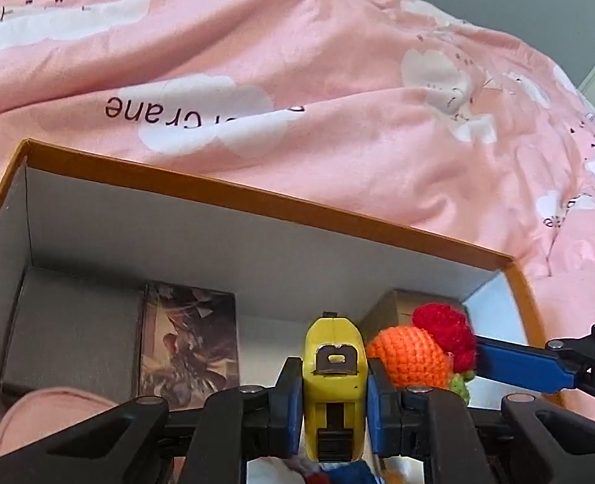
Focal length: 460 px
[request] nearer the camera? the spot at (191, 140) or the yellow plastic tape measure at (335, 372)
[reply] The yellow plastic tape measure at (335, 372), by the look of it.
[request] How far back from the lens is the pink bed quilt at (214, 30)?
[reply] Close to 39.8 centimeters.
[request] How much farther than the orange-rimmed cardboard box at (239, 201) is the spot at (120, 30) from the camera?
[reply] 13.2 centimeters farther.
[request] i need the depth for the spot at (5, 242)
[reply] Maybe 18.5 centimeters.
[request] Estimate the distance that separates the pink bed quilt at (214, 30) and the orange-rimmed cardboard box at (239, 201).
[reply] That's roughly 25.5 centimeters.
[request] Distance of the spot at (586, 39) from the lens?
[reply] The depth is 194.9 centimeters.
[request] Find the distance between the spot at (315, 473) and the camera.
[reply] Estimated at 21.3 centimeters.
